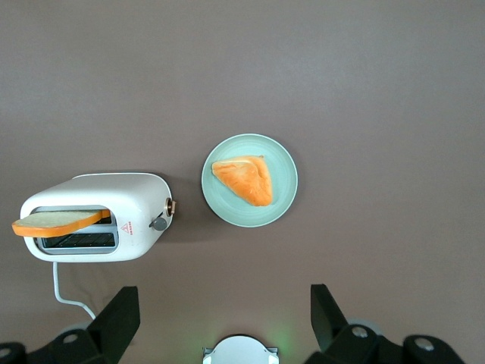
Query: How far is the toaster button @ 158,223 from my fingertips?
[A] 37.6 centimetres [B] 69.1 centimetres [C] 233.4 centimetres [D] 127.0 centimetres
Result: [A]
